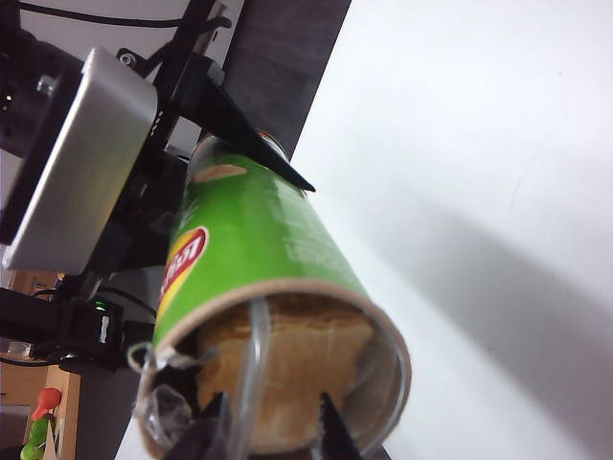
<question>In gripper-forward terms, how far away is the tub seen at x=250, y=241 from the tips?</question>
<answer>Approx. 46 mm</answer>
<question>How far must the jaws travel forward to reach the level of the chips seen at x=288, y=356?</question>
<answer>Approx. 18 mm</answer>
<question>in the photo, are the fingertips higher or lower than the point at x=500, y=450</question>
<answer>Higher</answer>
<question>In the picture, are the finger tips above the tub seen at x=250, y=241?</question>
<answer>No</answer>
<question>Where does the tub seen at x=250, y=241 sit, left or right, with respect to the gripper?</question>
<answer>Left</answer>
